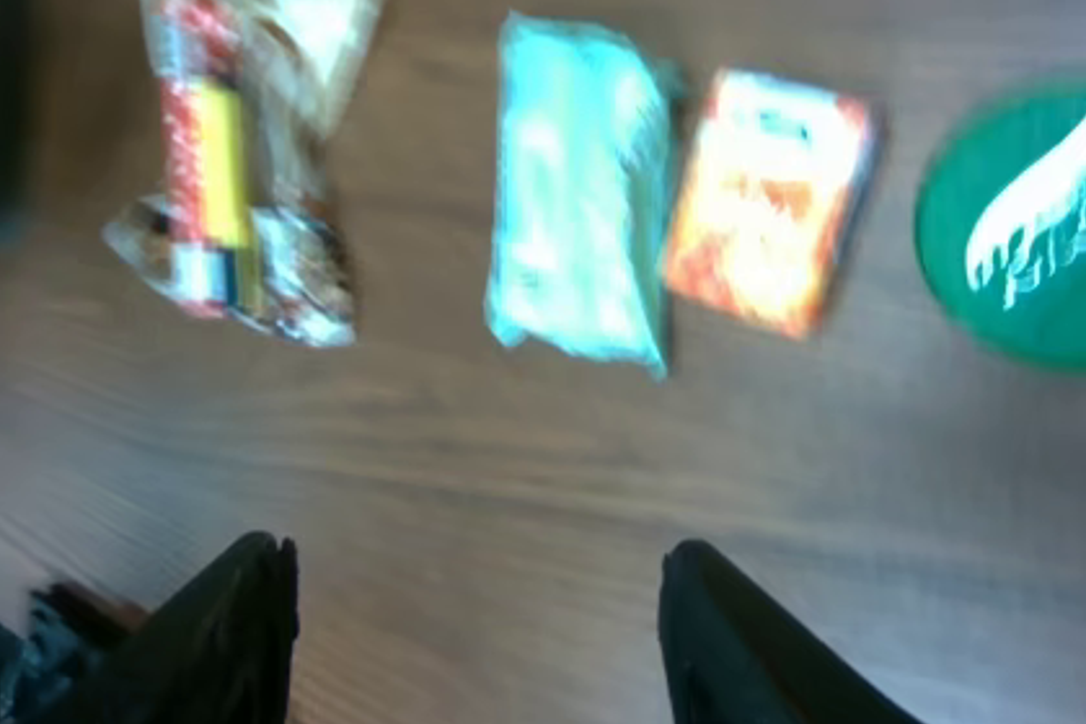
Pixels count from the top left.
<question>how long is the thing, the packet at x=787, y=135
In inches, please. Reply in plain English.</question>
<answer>Tip to tip, the packet at x=787, y=135 measures about 3.1 inches.</answer>
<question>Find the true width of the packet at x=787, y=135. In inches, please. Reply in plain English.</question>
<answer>The packet at x=787, y=135 has a width of 2.2 inches.</answer>
